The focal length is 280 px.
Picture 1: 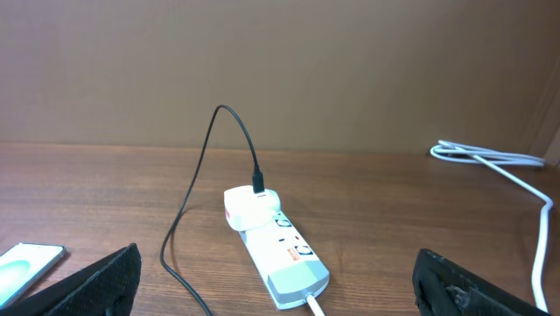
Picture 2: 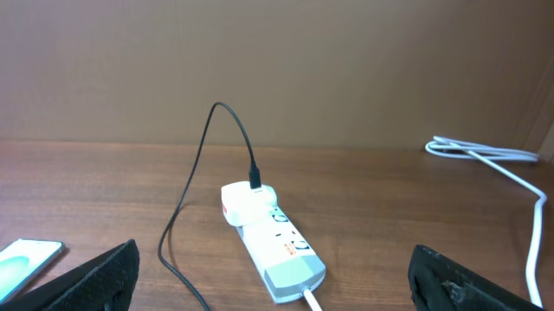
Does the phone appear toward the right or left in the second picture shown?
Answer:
left
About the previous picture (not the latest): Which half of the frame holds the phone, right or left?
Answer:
left
